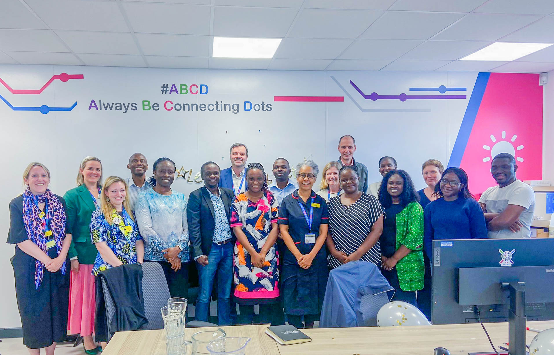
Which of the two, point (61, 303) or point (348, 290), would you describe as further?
point (61, 303)

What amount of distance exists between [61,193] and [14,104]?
3.83 feet

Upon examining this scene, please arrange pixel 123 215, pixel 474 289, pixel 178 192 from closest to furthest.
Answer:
pixel 474 289 < pixel 123 215 < pixel 178 192

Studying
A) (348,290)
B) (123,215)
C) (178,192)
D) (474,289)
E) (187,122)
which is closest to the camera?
(474,289)

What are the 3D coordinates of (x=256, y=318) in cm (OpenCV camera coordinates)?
(-22, 154, 400)

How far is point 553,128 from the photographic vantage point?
4.96 meters

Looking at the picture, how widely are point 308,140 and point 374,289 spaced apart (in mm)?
2679

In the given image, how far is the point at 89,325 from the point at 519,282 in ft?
11.9

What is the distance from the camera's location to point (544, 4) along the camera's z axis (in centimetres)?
302

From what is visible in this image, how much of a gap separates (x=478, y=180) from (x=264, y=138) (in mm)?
2975

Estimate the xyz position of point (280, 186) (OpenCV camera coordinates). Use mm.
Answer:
(38, 107, 4258)

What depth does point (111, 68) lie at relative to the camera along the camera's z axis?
4441mm

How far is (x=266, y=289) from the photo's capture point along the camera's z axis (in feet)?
11.0

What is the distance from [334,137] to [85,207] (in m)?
2.99

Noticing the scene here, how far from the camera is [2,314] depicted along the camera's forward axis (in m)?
4.24

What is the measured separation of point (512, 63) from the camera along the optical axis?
463cm

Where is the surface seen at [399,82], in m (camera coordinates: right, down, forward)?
(1.63, -1.26, 4.92)

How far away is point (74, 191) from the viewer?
375 centimetres

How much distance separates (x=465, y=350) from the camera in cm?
166

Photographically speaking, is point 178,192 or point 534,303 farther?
point 178,192

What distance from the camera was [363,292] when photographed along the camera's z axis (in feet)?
7.61

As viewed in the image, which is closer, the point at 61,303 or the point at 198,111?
the point at 61,303

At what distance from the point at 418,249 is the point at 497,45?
8.15 ft
